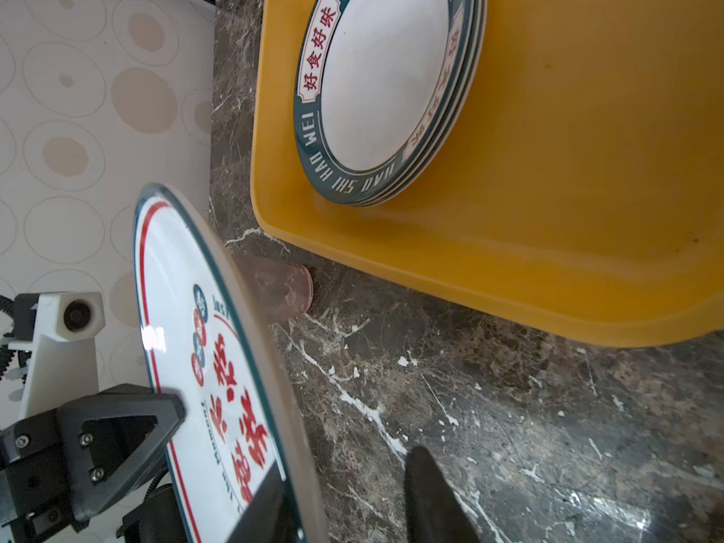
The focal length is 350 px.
Depth reading at the point at (517, 186), in centimeters? Digits only.
Answer:
21.8
Is there a pinkish cup in this image?
Answer:
yes
